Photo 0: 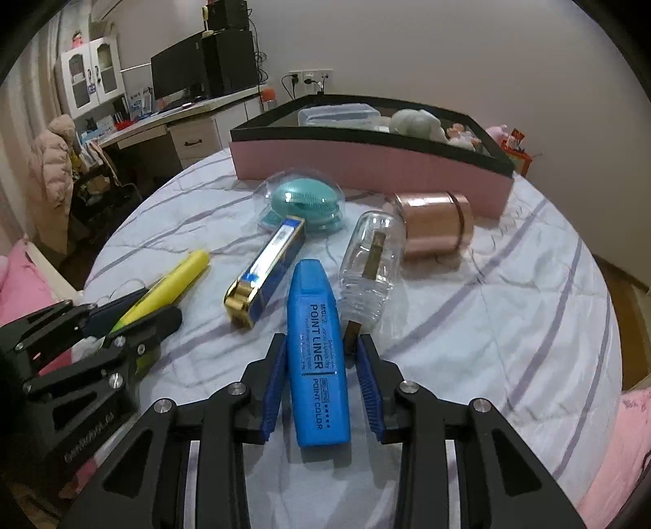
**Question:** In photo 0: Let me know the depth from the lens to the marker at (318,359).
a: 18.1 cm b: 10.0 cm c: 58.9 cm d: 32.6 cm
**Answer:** b

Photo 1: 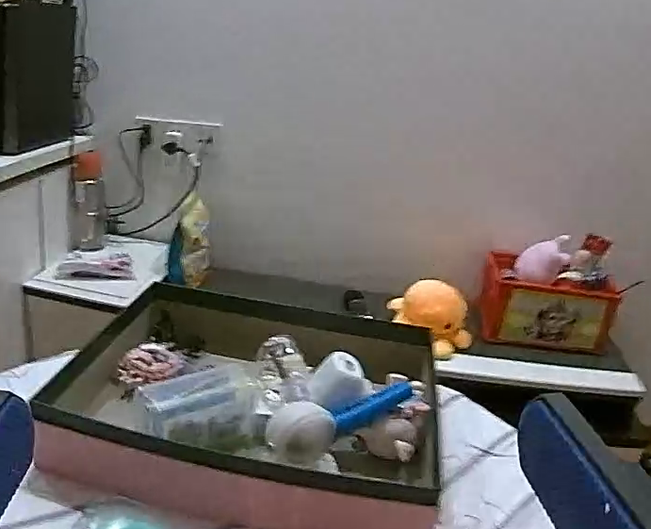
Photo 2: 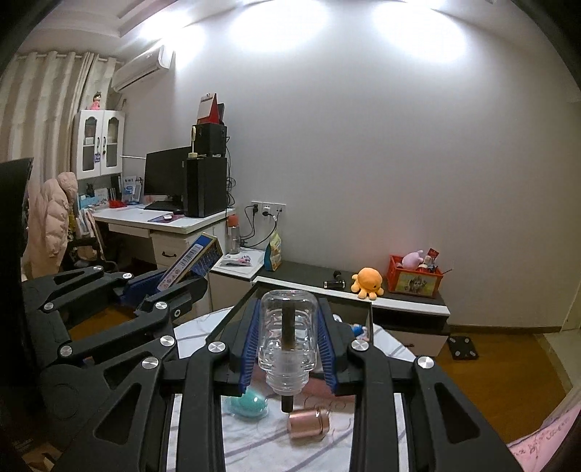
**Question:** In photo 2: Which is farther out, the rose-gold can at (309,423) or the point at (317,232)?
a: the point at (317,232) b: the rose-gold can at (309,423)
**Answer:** a

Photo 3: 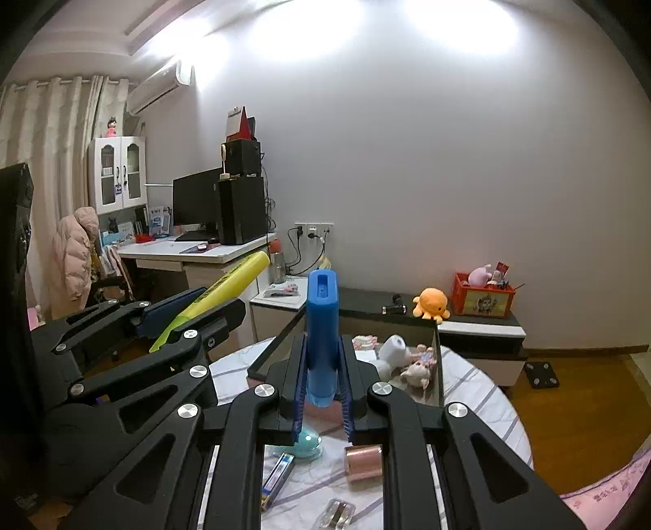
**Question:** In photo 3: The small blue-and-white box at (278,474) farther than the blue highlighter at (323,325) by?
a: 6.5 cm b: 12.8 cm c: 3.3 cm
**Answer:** b

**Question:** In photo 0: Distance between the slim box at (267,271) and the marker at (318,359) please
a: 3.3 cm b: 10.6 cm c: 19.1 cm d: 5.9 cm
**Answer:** d

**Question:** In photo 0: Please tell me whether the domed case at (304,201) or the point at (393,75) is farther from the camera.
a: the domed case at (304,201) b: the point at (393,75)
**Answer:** b

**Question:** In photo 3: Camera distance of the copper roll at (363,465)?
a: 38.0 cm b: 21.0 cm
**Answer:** b

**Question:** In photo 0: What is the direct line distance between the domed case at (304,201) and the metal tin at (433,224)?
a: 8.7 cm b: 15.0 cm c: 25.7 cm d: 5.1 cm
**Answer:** a

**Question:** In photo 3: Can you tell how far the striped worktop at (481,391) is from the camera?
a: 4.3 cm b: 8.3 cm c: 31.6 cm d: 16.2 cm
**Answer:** c

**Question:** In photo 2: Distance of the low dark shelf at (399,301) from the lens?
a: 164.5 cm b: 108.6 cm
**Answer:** b

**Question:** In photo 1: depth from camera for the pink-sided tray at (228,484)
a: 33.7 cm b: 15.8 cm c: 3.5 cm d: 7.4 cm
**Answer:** a

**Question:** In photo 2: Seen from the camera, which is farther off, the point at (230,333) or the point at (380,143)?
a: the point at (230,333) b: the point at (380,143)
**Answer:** b

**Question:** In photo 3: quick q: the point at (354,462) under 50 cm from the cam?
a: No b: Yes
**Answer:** b

